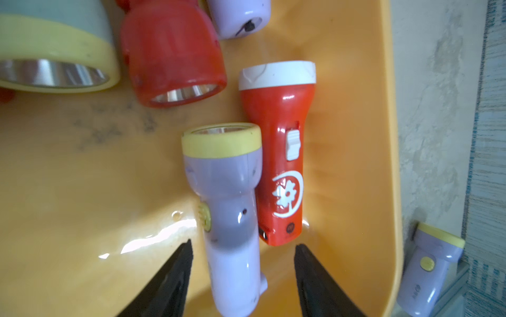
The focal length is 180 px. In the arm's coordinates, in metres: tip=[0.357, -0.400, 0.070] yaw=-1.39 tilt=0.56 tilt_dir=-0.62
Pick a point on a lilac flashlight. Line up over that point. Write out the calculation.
Lilac flashlight: pixel (227, 208)
Where the gripper would land: (238, 243)
Gap right in the picture ≈ -0.008 m
Gap up in the picture ≈ 0.022 m
Picture right, in the arm's axes = (cos(yaw), sin(yaw)) = (cos(-1.39), sin(-1.39)) = (0.180, -0.984)
Picture up, in the arm's axes = (-sin(yaw), cos(yaw)) = (0.984, 0.180)
Move = gap right × picture right + gap up × picture up = -0.008 × (0.180, -0.984) + 0.022 × (0.984, 0.180) = (0.020, 0.012) m
New position = tip + move = (0.357, -0.400) + (0.020, 0.012) = (0.377, -0.388) m
Length of the move = √(0.020² + 0.012²) = 0.023 m
Lined up to begin with (within 0.02 m)? 0.023 ≥ 0.02, so no
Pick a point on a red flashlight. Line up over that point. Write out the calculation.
Red flashlight: pixel (282, 170)
Where the gripper would land: (238, 243)
Gap right in the picture ≈ 0.030 m
Gap up in the picture ≈ 0.038 m
Picture right, in the arm's axes = (cos(yaw), sin(yaw)) = (cos(-1.39), sin(-1.39)) = (0.180, -0.984)
Picture up, in the arm's axes = (-sin(yaw), cos(yaw)) = (0.984, 0.180)
Move = gap right × picture right + gap up × picture up = 0.030 × (0.180, -0.984) + 0.038 × (0.984, 0.180) = (0.043, -0.023) m
New position = tip + move = (0.357, -0.400) + (0.043, -0.023) = (0.400, -0.423) m
Length of the move = √(0.043² + (-0.023)²) = 0.049 m
Lined up to begin with (within 0.02 m)? 0.049 ≥ 0.02, so no
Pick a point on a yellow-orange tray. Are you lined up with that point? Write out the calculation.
Yellow-orange tray: pixel (356, 137)
Where the gripper would land: (238, 243)
Gap right in the picture ≈ 0.068 m
Gap up in the picture ≈ 0.058 m
Picture right, in the arm's axes = (cos(yaw), sin(yaw)) = (cos(-1.39), sin(-1.39)) = (0.180, -0.984)
Picture up, in the arm's axes = (-sin(yaw), cos(yaw)) = (0.984, 0.180)
Move = gap right × picture right + gap up × picture up = 0.068 × (0.180, -0.984) + 0.058 × (0.984, 0.180) = (0.069, -0.056) m
New position = tip + move = (0.357, -0.400) + (0.069, -0.056) = (0.426, -0.456) m
Length of the move = √(0.069² + (-0.056)²) = 0.089 m
Lined up (within 0.02 m)? 0.089 ≥ 0.02, so no
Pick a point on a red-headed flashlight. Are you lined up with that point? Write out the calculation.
Red-headed flashlight: pixel (169, 54)
Where the gripper would land: (238, 243)
Gap right in the picture ≈ -0.034 m
Gap up in the picture ≈ 0.091 m
Picture right, in the arm's axes = (cos(yaw), sin(yaw)) = (cos(-1.39), sin(-1.39)) = (0.180, -0.984)
Picture up, in the arm's axes = (-sin(yaw), cos(yaw)) = (0.984, 0.180)
Move = gap right × picture right + gap up × picture up = -0.034 × (0.180, -0.984) + 0.091 × (0.984, 0.180) = (0.083, 0.050) m
New position = tip + move = (0.357, -0.400) + (0.083, 0.050) = (0.440, -0.350) m
Length of the move = √(0.083² + 0.050²) = 0.097 m
Lined up (within 0.02 m)? 0.097 ≥ 0.02, so no
